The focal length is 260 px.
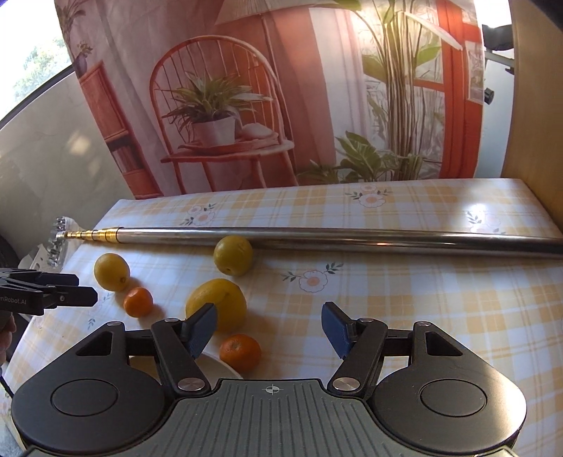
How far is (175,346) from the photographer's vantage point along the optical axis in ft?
0.244

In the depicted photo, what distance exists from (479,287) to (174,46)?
0.813 m

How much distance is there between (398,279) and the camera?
10.10 inches

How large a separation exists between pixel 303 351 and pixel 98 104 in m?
1.017

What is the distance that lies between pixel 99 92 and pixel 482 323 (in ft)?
3.701

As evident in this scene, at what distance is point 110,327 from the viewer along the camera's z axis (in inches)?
3.03

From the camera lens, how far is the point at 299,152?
26.97 inches

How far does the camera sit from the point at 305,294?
0.278 metres

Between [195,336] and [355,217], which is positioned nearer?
[195,336]

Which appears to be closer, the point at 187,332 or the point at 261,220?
the point at 187,332

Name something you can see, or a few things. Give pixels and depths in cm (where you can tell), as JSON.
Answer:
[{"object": "lemon", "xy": [216, 304]}, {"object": "wooden panel", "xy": [535, 105]}, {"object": "long telescopic pole", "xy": [352, 237], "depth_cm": 28.6}]

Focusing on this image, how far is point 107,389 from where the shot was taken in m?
0.047

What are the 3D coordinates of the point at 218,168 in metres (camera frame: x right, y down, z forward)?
(-0.161, -0.244, 0.800)

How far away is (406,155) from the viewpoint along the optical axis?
1.851ft

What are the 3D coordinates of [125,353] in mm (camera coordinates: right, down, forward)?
(-42, 31, 64)

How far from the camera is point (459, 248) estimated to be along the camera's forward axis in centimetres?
24.1

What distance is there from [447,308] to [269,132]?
60.6 centimetres

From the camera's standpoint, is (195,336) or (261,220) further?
(261,220)
